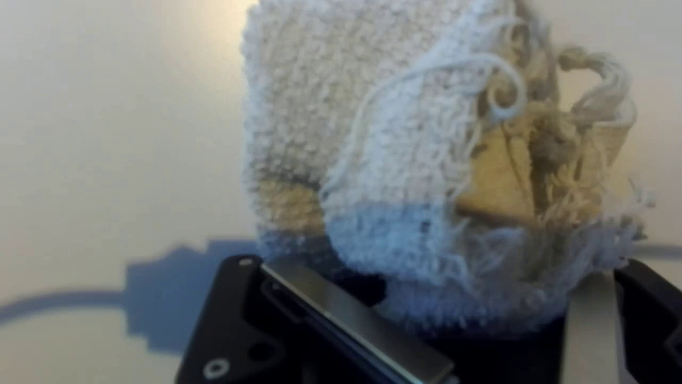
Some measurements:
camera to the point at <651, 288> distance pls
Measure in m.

0.093 m

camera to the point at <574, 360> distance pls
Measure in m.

0.072 m

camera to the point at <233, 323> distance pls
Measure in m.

0.086 m

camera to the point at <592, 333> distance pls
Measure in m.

0.079 m

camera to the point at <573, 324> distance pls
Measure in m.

0.082 m

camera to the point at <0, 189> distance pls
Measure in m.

0.131 m

